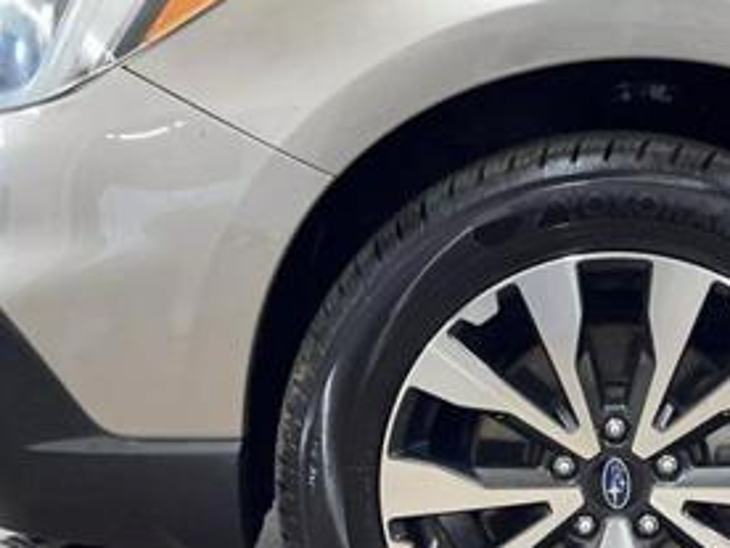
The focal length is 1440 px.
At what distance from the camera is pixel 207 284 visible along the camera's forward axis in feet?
5.34

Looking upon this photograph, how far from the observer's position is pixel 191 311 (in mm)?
1636

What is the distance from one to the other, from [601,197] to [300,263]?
375mm

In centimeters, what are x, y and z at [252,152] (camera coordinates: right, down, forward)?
(-12, -13, 161)

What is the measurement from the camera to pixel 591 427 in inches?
62.8

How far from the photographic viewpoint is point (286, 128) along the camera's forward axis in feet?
5.24

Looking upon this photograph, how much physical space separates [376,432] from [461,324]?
0.50 feet

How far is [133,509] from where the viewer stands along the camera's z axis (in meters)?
1.70

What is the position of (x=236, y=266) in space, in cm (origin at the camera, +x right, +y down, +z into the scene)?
(-14, -1, 162)

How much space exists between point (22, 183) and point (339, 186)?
35 centimetres

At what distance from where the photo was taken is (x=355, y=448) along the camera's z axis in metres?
1.62

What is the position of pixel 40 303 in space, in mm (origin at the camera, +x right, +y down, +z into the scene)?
(-357, 31, 1674)

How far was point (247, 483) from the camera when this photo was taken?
5.61 feet

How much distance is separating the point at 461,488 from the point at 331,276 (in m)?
0.31

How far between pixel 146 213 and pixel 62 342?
0.18 metres

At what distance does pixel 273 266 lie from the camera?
1614 millimetres

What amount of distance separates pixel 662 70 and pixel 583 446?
17.0 inches

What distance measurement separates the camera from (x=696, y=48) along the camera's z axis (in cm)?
151
